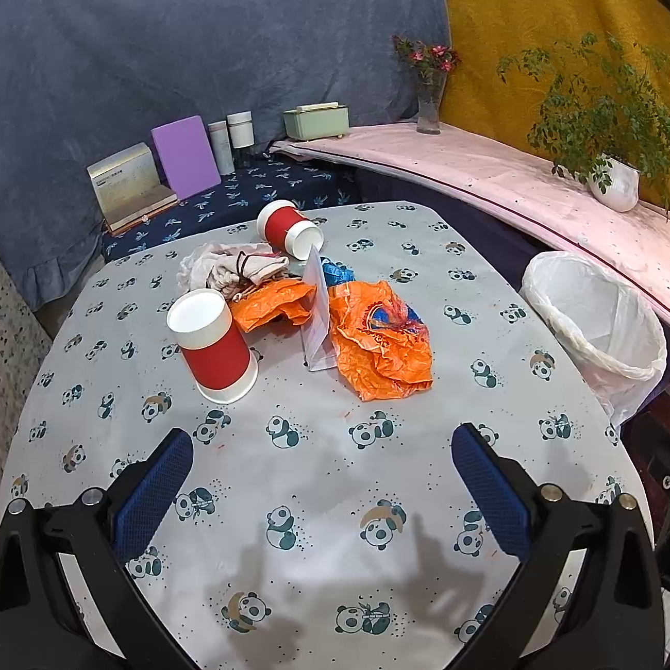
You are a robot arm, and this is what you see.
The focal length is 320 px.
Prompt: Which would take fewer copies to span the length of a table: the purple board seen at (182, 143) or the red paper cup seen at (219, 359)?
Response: the purple board

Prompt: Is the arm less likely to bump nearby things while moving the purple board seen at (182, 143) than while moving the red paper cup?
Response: no

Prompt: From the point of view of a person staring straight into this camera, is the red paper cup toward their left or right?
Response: right

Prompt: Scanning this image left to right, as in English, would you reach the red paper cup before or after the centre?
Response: before

